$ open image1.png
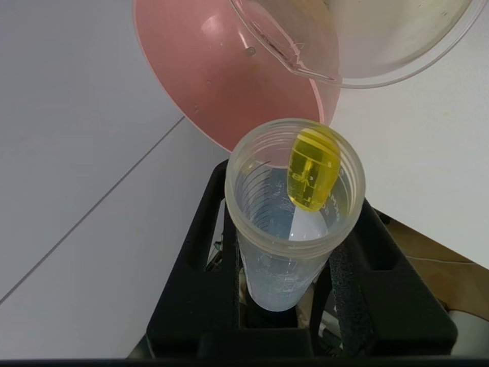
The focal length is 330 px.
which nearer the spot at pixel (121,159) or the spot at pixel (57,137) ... The spot at pixel (57,137)
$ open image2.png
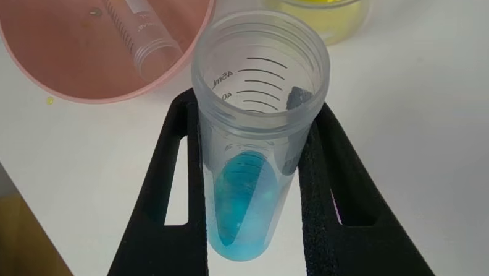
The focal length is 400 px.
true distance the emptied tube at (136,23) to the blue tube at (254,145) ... 7.2 in
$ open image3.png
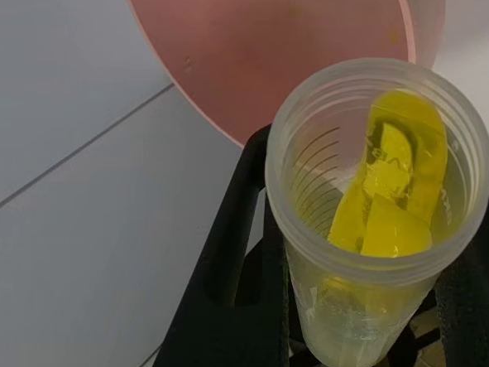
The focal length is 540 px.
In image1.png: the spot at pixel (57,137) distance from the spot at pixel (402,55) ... 11.1 in
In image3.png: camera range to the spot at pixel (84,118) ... 14.8 in
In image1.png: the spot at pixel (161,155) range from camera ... 17.0 in
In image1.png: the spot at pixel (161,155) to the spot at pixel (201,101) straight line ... 6.8 in
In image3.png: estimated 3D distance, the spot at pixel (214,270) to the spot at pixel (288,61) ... 8.1 in
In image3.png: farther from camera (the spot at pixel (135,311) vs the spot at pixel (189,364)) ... The spot at pixel (135,311)
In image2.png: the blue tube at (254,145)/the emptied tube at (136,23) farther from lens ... The emptied tube
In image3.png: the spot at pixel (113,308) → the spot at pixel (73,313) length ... 2.5 in
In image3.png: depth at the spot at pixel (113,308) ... 21.8 in
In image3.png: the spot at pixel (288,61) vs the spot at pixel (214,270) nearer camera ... The spot at pixel (214,270)
